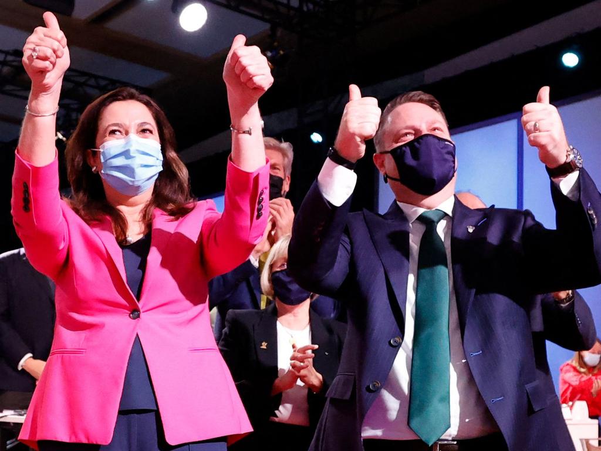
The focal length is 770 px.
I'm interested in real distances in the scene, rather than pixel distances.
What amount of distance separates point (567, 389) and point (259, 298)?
3492mm

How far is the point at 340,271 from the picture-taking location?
193cm

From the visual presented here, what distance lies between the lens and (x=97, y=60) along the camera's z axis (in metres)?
9.53

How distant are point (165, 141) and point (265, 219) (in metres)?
0.43

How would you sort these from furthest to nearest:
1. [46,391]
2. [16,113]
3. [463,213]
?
[16,113]
[463,213]
[46,391]

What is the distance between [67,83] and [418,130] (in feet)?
29.6

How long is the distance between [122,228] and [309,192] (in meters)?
0.47

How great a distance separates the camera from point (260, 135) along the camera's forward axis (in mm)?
1831

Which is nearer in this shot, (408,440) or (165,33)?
(408,440)

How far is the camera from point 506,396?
5.70ft

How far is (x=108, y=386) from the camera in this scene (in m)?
1.67

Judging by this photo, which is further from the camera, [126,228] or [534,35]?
[534,35]

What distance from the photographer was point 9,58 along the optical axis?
9.81 metres

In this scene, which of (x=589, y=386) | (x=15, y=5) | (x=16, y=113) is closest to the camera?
(x=589, y=386)

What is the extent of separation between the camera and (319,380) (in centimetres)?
302

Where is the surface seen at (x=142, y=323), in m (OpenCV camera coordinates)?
(-0.35, 0.22, 1.73)

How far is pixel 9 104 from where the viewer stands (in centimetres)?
1089

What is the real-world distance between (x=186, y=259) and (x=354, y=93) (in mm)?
569

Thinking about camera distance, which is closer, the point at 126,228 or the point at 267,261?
the point at 126,228

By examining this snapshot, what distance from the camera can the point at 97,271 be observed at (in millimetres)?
1783

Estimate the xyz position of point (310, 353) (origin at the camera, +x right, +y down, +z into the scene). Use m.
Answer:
(0.03, 0.46, 2.74)

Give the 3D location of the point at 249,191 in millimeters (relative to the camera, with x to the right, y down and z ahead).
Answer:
(-118, -80, 1790)

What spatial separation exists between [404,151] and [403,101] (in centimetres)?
25
